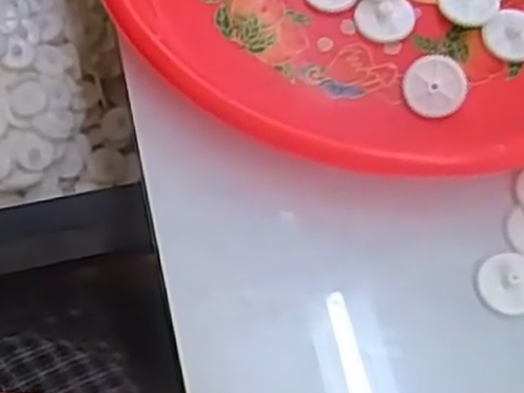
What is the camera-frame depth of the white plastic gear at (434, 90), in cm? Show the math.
Edges: (401, 86), (468, 86)
True size across the view ~ 2.4 cm
Size in the image = 468 - 401 = 67 px
Focal length ~ 840 px
Distance = focal length * true size / size in the image = 840 * 2.4 / 67 = 30.1 cm
